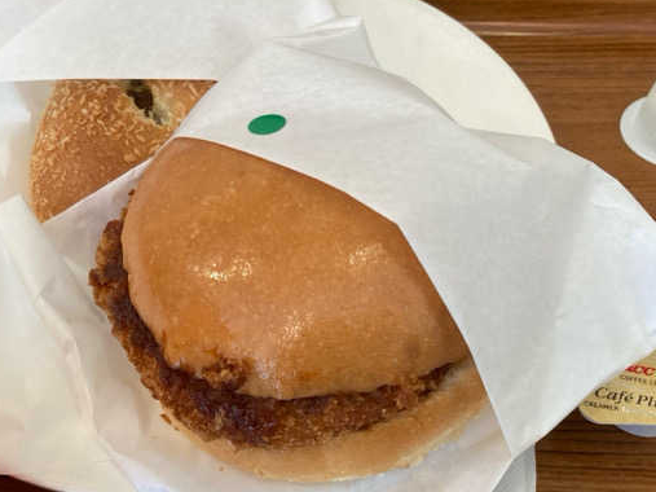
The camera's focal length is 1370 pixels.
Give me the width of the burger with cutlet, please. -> 10.3 cm
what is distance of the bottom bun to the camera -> 36.3 cm
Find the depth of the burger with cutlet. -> 34.7 cm
